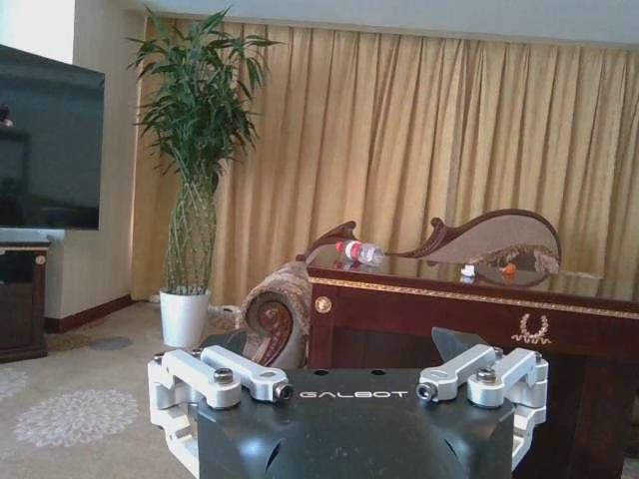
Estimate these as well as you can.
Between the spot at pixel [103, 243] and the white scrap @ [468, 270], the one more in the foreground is the white scrap @ [468, 270].
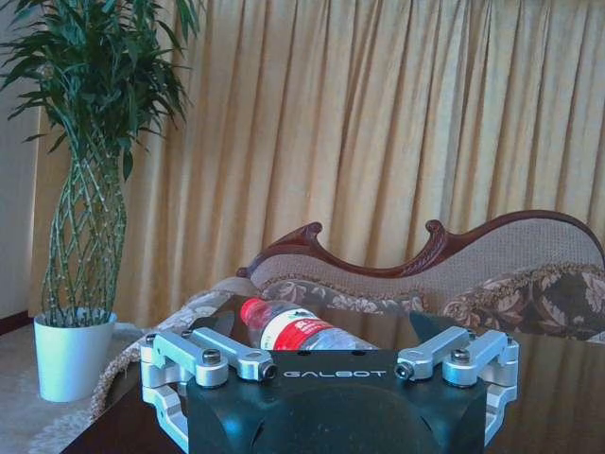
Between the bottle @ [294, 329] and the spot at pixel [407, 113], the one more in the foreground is the bottle @ [294, 329].
